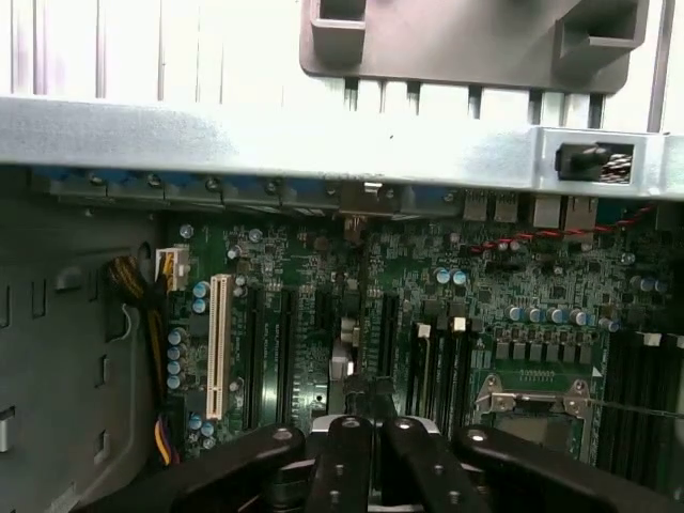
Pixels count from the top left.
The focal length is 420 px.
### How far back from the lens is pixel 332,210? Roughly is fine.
About 0.16 m

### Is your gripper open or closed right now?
My gripper looks closed, with its fingertips together.

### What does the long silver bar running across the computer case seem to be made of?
Bare metal

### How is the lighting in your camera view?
It is uneven, with the top of the view washed out and the inside of the case quite dark.

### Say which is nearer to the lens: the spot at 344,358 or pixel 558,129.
Pixel 558,129

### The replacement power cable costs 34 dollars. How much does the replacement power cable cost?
34 dollars

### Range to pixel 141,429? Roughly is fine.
About 0.24 m

